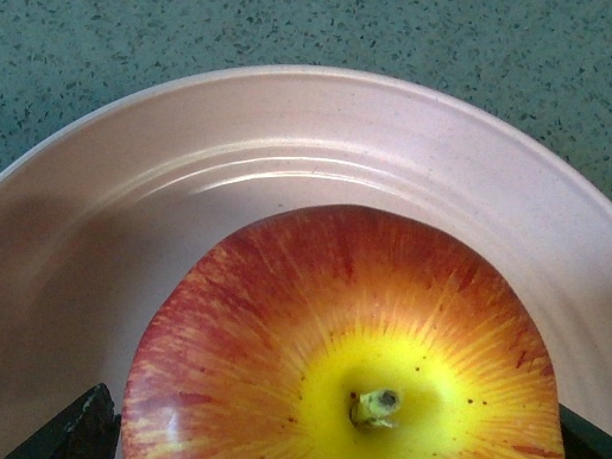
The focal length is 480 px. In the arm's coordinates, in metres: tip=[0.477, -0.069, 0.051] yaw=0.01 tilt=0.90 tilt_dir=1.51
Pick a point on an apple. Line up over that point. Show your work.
Apple: pixel (345, 404)
Spot straight below the gripper: (302, 391)
Offset right in the picture ≈ 0.000 m
Offset up in the picture ≈ -0.008 m
Picture right, in the arm's axes = (cos(yaw), sin(yaw)) = (cos(0.01), sin(0.01)) = (1.000, 0.010)
Picture up, in the arm's axes = (-sin(yaw), cos(yaw)) = (-0.010, 1.000)
Move = offset right × picture right + offset up × picture up = 0.000 × (1.000, 0.010) + (-0.008) × (-0.010, 1.000) = (0.000, -0.008) m
Target = tip + move = (0.477, -0.069) + (0.000, -0.008) = (0.477, -0.077) m
Length of the move = √(0.000² + (-0.008)²) = 0.008 m
Already lined up (within 0.02 m)? 0.008 < 0.02, so yes
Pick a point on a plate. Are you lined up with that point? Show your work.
Plate: pixel (60, 272)
Spot straight below the gripper: (302, 391)
Offset right in the picture ≈ -0.060 m
Offset up in the picture ≈ 0.031 m
Picture right, in the arm's axes = (cos(yaw), sin(yaw)) = (cos(0.01), sin(0.01)) = (1.000, 0.010)
Picture up, in the arm's axes = (-sin(yaw), cos(yaw)) = (-0.010, 1.000)
Move = offset right × picture right + offset up × picture up = -0.060 × (1.000, 0.010) + 0.031 × (-0.010, 1.000) = (-0.060, 0.030) m
Target = tip + move = (0.477, -0.069) + (-0.060, 0.030) = (0.417, -0.039) m
Length of the move = √((-0.060)² + 0.030²) = 0.067 m
Lined up (within 0.02 m)? 0.067 ≥ 0.02, so no
